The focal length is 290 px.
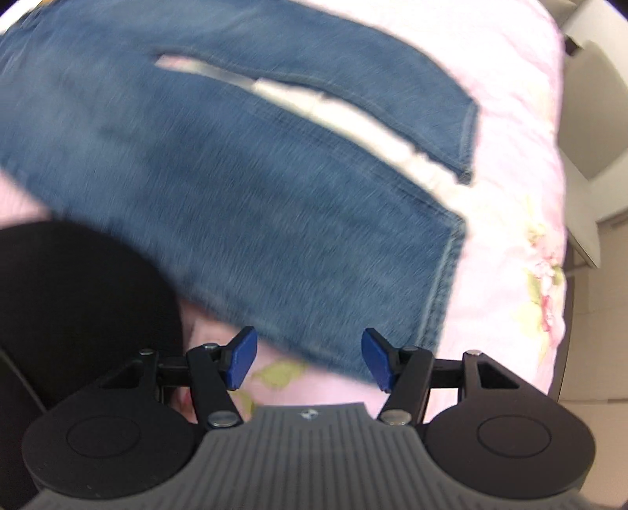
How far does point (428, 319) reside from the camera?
0.701 feet

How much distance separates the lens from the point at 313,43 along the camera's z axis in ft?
0.957

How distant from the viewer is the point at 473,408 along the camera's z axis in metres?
0.055

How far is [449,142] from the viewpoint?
0.292m

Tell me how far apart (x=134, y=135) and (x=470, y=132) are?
37.5 centimetres

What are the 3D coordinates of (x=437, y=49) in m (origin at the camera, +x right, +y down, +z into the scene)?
(0.197, -0.337, 0.338)

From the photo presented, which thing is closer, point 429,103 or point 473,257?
point 473,257

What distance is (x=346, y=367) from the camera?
0.196m

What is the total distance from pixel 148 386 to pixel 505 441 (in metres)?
0.088

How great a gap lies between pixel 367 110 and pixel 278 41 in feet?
0.494

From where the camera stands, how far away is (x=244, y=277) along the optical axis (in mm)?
199

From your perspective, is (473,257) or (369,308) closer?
(369,308)

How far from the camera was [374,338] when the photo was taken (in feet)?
0.362

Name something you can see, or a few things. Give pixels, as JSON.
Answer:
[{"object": "floor", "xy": [601, 294]}]

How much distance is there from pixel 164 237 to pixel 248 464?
0.618 ft

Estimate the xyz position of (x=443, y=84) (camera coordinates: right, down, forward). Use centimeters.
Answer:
(18.1, -24.7, 31.8)

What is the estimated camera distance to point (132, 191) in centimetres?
19.9
